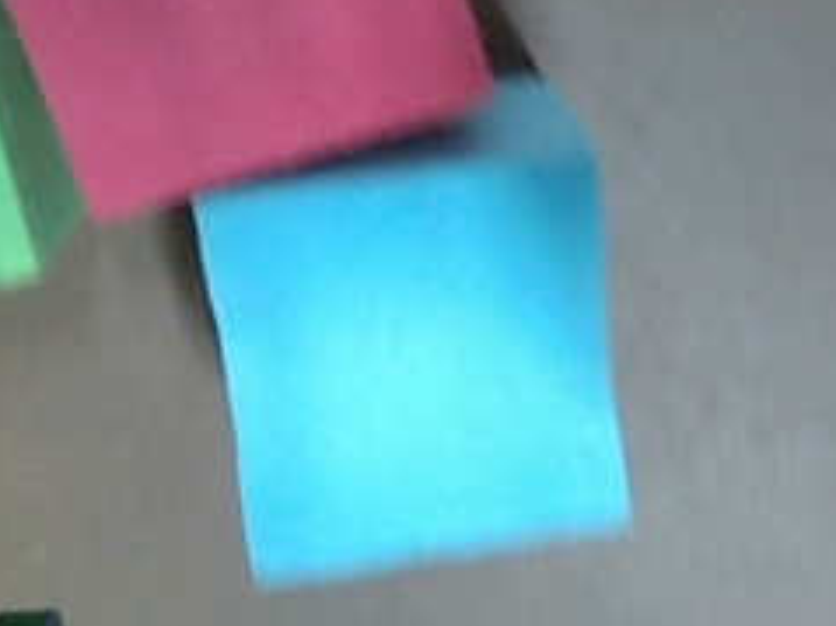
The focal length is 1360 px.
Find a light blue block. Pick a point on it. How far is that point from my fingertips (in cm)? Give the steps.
Where the fingertips would meet: pixel (468, 620), depth: about 16.4 cm
Light blue block: pixel (414, 323), depth: about 19.3 cm
Forward = object depth - fingertip depth = 19.3 - 16.4 = 2.9 cm
Right of the fingertips: about -0.9 cm
Down from the fingertips: about -3.2 cm
Straight-line distance = sqrt(forward^2 + right^2 + down^2) = sqrt(2.9^2 + (-0.9)^2 + (-3.2)^2) = 4.4 cm
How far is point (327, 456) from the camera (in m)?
0.196
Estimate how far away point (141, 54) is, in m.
0.175
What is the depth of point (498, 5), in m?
0.245
